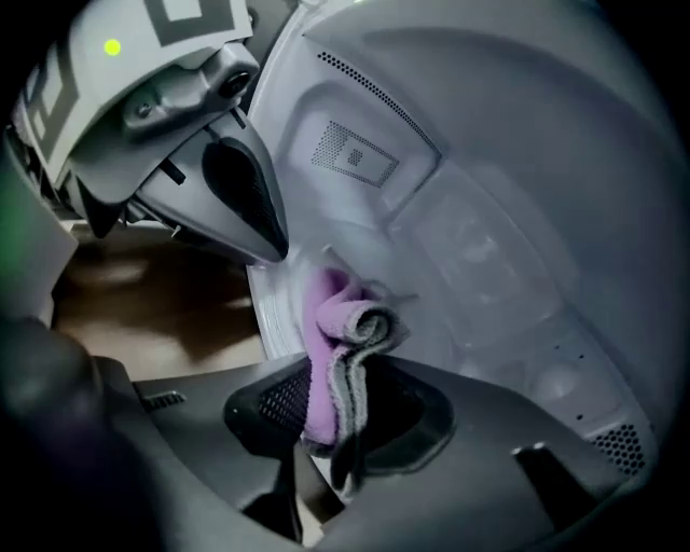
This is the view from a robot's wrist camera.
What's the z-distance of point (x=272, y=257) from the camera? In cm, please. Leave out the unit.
11.4

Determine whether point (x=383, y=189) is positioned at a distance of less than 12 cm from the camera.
No.

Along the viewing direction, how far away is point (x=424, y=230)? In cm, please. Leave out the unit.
27.8

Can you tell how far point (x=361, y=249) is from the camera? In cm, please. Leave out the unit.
24.9

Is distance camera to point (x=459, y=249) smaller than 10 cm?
No.

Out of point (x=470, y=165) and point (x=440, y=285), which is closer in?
point (x=470, y=165)

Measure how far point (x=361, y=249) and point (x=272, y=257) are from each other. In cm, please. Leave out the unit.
15.8

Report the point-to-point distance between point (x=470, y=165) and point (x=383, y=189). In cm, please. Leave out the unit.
14.4

